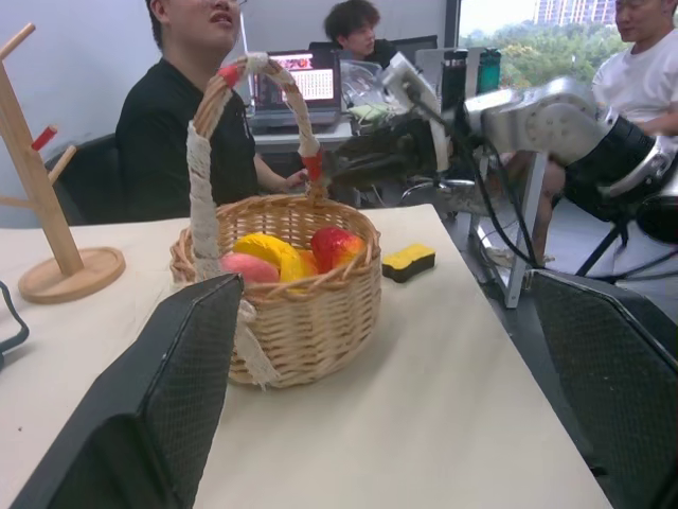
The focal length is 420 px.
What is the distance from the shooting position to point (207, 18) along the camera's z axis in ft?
2.847

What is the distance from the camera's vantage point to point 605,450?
2.91 inches

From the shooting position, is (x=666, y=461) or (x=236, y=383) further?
(x=236, y=383)

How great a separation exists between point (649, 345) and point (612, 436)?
0.019 m

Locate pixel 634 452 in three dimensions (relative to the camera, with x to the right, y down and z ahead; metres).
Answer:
(0.048, 0.032, 0.067)

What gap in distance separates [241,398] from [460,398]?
18.8 cm

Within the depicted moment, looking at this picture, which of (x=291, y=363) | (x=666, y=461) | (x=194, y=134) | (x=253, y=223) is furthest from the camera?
(x=253, y=223)

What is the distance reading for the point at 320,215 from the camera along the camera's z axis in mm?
460

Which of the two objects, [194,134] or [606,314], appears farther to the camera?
[194,134]

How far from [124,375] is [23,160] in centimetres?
59.2

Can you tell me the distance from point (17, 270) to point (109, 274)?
6.58 inches

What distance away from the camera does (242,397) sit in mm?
357

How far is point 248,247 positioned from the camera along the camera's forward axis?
400 mm

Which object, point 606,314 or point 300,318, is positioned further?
point 300,318

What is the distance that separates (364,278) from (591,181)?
22.9cm

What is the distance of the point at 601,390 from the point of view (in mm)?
74

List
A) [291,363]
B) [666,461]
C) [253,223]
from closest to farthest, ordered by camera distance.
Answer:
[666,461] → [291,363] → [253,223]

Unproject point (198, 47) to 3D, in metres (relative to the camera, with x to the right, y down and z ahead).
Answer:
(-0.297, -0.451, 0.891)

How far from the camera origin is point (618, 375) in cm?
7.0

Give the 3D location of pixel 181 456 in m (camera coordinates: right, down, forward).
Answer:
(-0.025, 0.032, 0.066)

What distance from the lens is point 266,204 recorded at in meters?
0.471

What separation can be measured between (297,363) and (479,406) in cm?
15.6

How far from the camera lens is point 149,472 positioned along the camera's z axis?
2.39 inches
